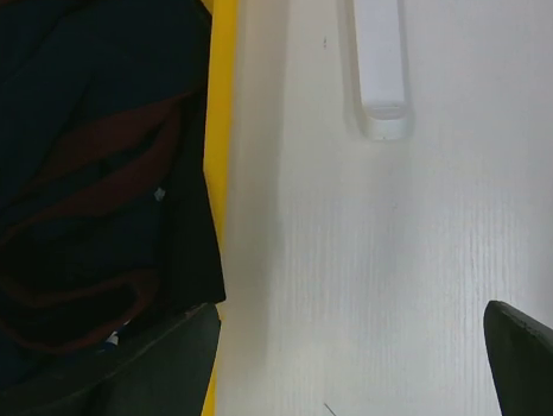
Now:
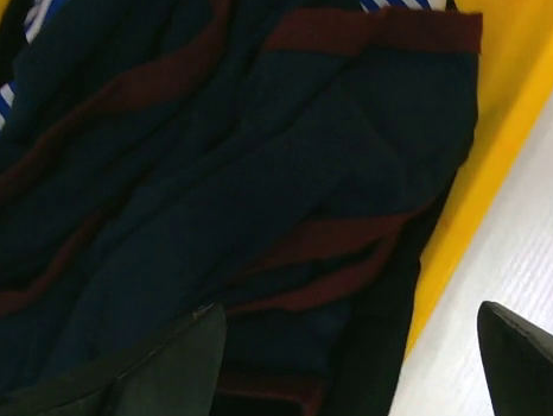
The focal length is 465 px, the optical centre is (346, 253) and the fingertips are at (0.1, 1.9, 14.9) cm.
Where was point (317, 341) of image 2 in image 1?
[137, 238]
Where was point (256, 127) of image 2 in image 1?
[6, 63]
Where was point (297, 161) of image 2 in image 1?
[46, 76]
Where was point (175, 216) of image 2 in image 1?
out of view
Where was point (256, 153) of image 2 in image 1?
[9, 79]
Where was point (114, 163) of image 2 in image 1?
out of view
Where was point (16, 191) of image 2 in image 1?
out of view
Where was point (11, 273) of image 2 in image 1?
out of view
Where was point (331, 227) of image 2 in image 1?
[102, 124]
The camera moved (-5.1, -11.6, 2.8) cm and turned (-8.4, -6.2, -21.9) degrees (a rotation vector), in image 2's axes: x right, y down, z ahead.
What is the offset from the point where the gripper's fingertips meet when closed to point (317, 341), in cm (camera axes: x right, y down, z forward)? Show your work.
Match in image 1: (137, 238)
Lens distortion: small
Corrected for the turn = (137, 238) rotated by (8.4, 6.2, 21.9) degrees = (222, 105)
Disparity in y = 105 - 341 = -236 px
Pixels from centre = 105 - 253 = -148 px
Depth = (focal length · move down - pixels from centre · move ahead) / disparity = (465 · (-11.6) - (-148) · 2.8) / (-236) = (-5394 - (-414.4)) / (-236) = -4979.6 / (-236) = 21.1 cm
Right of the camera = (x - centre x) · depth / focal length = (317 - 346) · 21.1 / 465 = -1.3 cm
Down from the camera = (y - centre y) · depth / focal length = (341 - 253) · 21.1 / 465 = 4.0 cm
Offset = (right, down, depth) - fingertips = (-1.3, 4.0, 21.1) - (0.1, 1.9, 14.9) = (-1.4, 2.1, 6.2) cm
If I closed now, would that point be between the fingertips? no
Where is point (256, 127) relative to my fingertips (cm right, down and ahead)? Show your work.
Match in image 1: (6, 63)
Lens distortion: small
Corrected for the turn = (6, 63) rotated by (8.4, 6.2, 21.9) degrees = (158, -116)
Disparity in y = -116 - 127 = -243 px
Pixels from centre = -116 - 253 = -369 px
Depth = (focal length · move down - pixels from centre · move ahead) / disparity = (465 · (-11.6) - (-369) · 2.8) / (-243) = (-5394 - (-1033.2)) / (-243) = -4360.8 / (-243) = 17.9 cm
Right of the camera = (x - centre x) · depth / focal length = (256 - 346) · 17.9 / 465 = -3.5 cm
Down from the camera = (y - centre y) · depth / focal length = (127 - 253) · 17.9 / 465 = -4.9 cm
Offset = (right, down, depth) - fingertips = (-3.5, -4.9, 17.9) - (0.1, 1.9, 14.9) = (-3.6, -6.8, 3.0) cm
If I closed now, would that point be between the fingertips? no
